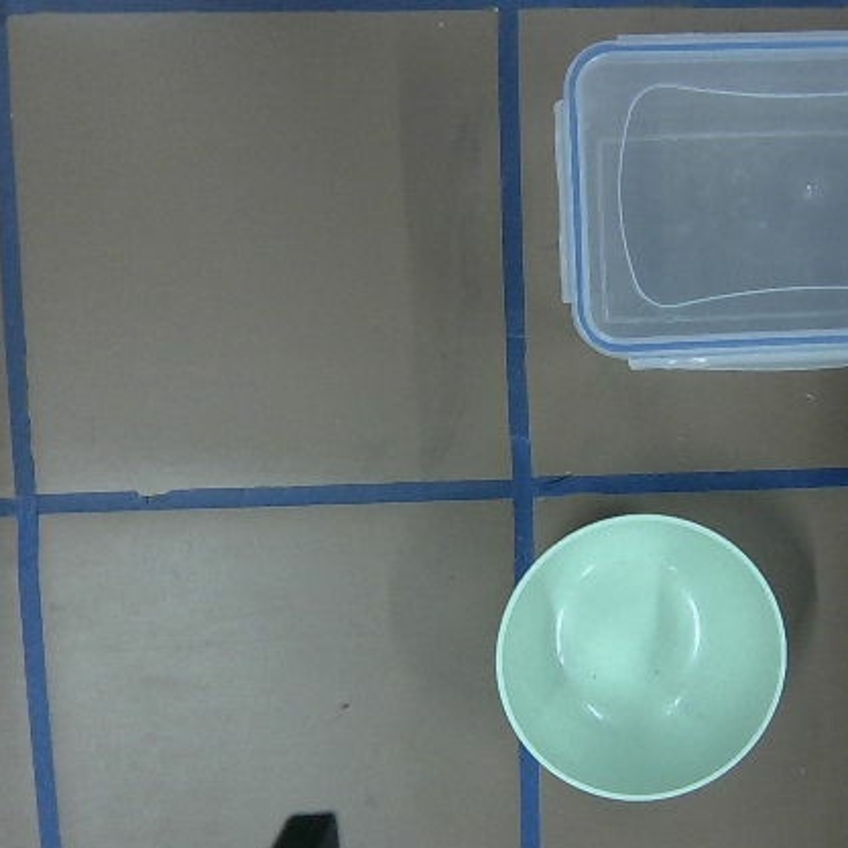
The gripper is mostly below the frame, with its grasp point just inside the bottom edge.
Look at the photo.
**Tell me how far the end effector's fingertips are from the green bowl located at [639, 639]. Tell me briefly.**
0.322m in a straight line.

